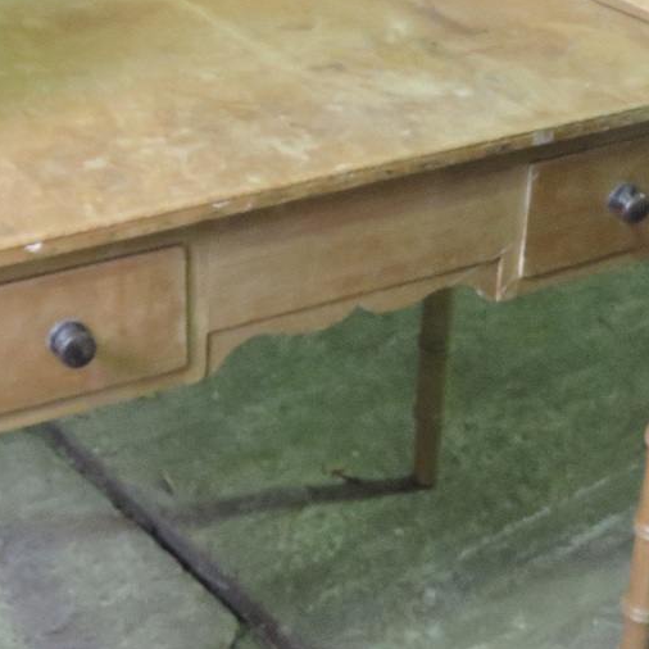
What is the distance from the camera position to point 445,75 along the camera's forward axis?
1.58m

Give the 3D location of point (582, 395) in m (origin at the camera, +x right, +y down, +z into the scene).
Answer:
(0.43, 0.12, 2.64)

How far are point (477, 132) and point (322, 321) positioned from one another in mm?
231

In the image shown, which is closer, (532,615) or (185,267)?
(185,267)

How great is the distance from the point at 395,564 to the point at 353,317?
0.75 metres

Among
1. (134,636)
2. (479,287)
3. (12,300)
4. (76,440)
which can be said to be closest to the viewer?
(12,300)

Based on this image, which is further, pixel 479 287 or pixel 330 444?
pixel 330 444

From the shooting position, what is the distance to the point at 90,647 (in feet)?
6.68

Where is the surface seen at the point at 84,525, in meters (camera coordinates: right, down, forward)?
(-0.35, 0.29, 2.26)

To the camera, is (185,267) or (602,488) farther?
(602,488)

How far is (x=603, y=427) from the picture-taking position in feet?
8.35

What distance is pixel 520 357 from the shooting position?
108 inches

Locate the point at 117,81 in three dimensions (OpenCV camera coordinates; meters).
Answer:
(-0.20, -0.24, 1.53)

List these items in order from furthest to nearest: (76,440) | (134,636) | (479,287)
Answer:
(76,440) → (134,636) → (479,287)

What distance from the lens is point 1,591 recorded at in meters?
2.12

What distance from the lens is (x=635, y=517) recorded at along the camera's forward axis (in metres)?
2.11

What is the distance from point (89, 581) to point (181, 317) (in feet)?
2.81

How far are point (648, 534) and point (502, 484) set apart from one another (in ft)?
1.66

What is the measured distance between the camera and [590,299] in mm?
2951

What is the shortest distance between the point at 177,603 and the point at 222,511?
0.71 feet

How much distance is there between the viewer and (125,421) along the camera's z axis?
2.50 metres

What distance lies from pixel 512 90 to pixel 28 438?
120 cm

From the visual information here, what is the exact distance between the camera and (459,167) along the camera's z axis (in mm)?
1491
